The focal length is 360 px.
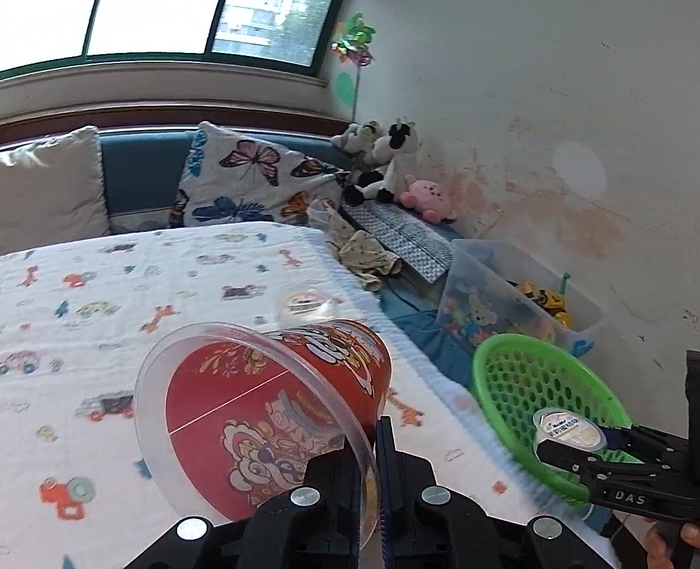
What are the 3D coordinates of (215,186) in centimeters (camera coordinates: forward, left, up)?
(107.9, 42.7, 32.2)

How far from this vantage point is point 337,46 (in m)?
1.30

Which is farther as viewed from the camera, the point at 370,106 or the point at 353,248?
the point at 370,106

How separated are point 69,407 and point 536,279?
1.15 meters

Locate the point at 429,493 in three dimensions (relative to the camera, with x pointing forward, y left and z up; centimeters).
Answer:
(7.2, -1.8, -4.8)

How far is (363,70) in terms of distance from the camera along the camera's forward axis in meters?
1.60

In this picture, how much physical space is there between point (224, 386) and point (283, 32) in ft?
7.37

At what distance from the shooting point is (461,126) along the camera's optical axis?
1.23 metres

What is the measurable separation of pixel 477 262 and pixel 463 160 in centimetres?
55.4

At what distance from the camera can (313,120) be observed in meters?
1.61

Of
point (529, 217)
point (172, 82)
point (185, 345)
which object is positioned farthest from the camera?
point (172, 82)

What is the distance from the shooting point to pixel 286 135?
1.38 m

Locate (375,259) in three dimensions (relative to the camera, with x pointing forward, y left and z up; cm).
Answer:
(118.5, -8.1, 8.1)

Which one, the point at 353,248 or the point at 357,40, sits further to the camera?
the point at 357,40

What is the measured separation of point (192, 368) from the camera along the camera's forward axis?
0.12 metres

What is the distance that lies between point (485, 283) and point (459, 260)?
102 millimetres

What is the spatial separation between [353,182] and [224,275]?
1063 mm

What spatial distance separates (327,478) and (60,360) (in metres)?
0.31

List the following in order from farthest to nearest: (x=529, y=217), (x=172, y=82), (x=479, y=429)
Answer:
(x=172, y=82)
(x=529, y=217)
(x=479, y=429)

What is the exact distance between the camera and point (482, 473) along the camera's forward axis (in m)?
0.26

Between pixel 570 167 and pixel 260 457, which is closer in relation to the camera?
pixel 260 457

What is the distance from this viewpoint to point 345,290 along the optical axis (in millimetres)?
470

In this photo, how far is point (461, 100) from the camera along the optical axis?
1211mm
